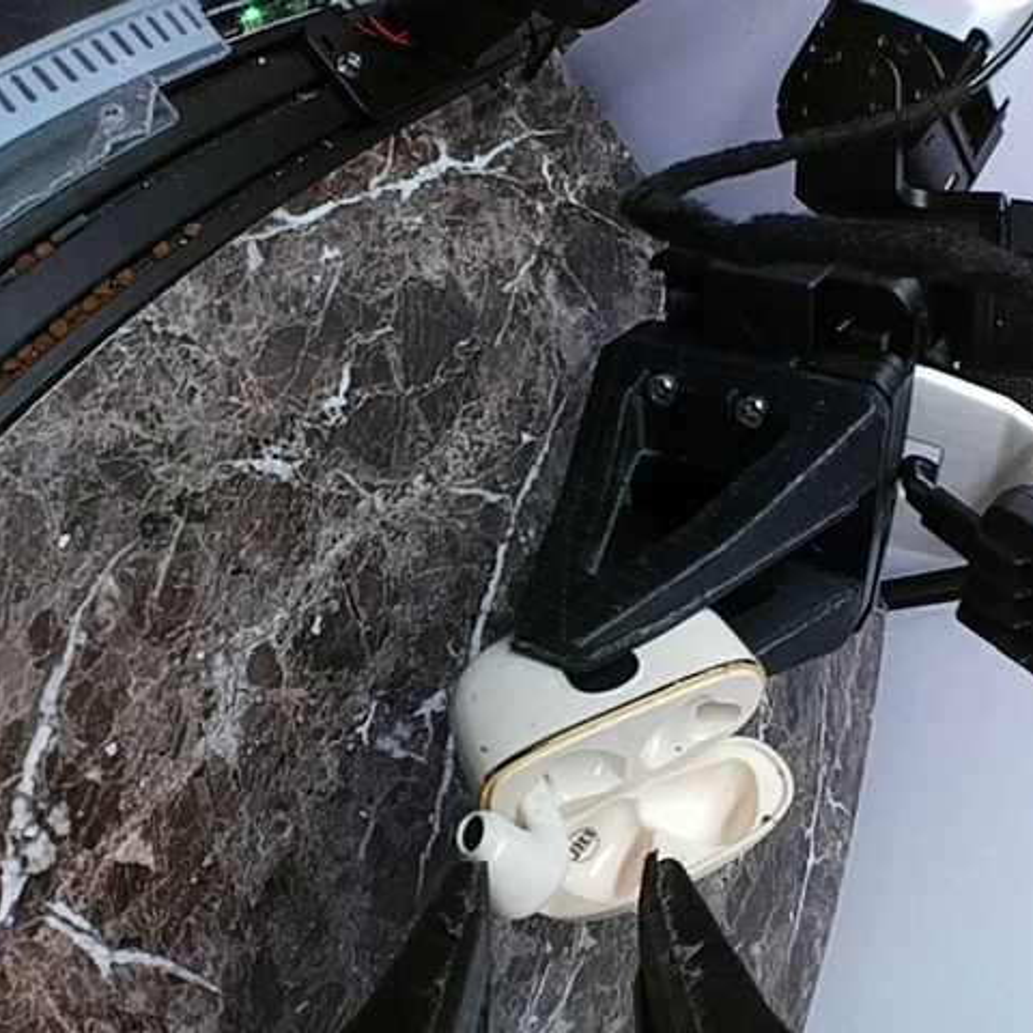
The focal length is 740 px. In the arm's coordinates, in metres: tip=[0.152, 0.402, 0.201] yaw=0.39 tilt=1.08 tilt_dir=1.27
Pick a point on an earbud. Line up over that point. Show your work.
Earbud: at (534, 842)
Where the gripper would land: (516, 884)
Offset right in the picture ~ 0.005 m
Offset up in the picture ~ 0.006 m
Picture right, in the arm's axes = (cos(yaw), sin(yaw)) = (cos(0.39), sin(0.39)) = (0.925, 0.380)
Picture up, in the arm's axes = (-sin(yaw), cos(yaw)) = (-0.380, 0.925)
Move = offset right * picture right + offset up * picture up = 0.005 * (0.925, 0.380) + 0.006 * (-0.380, 0.925) = (0.002, 0.007) m
Goal = tip + move = (0.152, 0.402) + (0.002, 0.007) = (0.154, 0.409) m
Length of the move = sqrt(0.002**2 + 0.007**2) = 0.007 m
Lined up before the move (within 0.02 m)? 0.007 < 0.02, so yes
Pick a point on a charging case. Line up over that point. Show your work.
Charging case: at (616, 743)
Where the gripper would land: (516, 884)
Offset right in the picture ~ 0.016 m
Offset up in the picture ~ 0.021 m
Picture right, in the arm's axes = (cos(yaw), sin(yaw)) = (cos(0.39), sin(0.39)) = (0.925, 0.380)
Picture up, in the arm's axes = (-sin(yaw), cos(yaw)) = (-0.380, 0.925)
Move = offset right * picture right + offset up * picture up = 0.016 * (0.925, 0.380) + 0.021 * (-0.380, 0.925) = (0.007, 0.026) m
Goal = tip + move = (0.152, 0.402) + (0.007, 0.026) = (0.159, 0.428) m
Length of the move = sqrt(0.007**2 + 0.026**2) = 0.027 m
Lined up before the move (within 0.02 m)? 0.027 >= 0.02, so no
